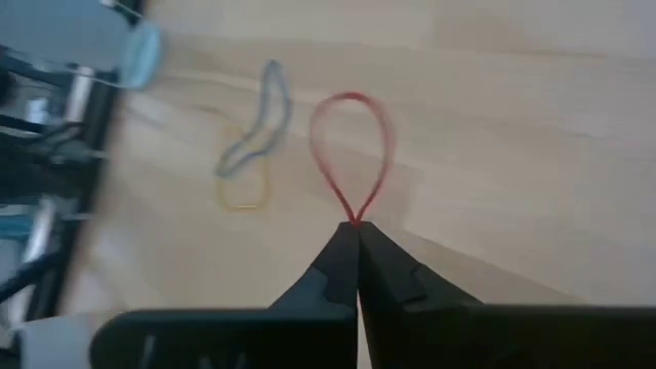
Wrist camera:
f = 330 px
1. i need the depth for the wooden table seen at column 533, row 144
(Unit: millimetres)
209 mm
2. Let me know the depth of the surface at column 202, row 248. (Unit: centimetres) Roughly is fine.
38 cm
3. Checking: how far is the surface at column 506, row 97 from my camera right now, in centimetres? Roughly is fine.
22 cm
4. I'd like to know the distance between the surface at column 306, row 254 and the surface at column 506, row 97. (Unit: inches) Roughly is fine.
8 in
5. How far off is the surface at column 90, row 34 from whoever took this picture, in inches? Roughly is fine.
17 in
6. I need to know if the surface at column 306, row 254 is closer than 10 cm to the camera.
no
